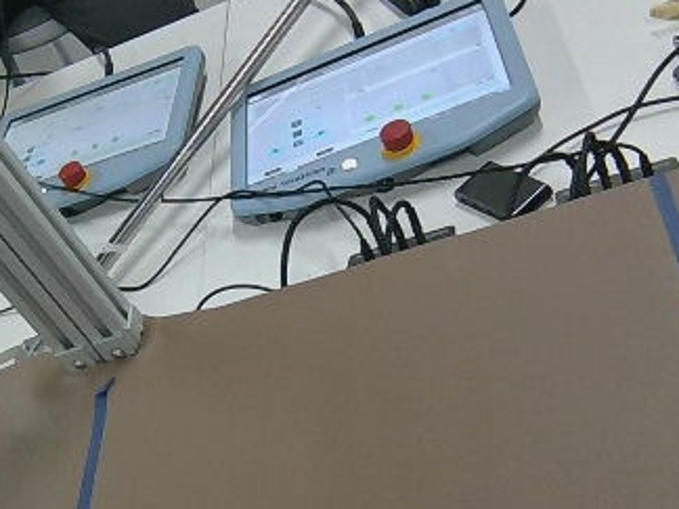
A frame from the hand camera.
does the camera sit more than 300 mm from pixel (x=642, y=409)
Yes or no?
Yes
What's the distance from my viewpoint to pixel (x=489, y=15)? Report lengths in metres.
0.972 m
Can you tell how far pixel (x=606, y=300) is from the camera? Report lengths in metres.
0.584 m
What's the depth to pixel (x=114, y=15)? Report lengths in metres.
1.479 m
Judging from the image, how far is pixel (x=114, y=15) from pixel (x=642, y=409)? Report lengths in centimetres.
116.7 cm
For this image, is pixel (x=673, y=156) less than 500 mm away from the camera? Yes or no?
No
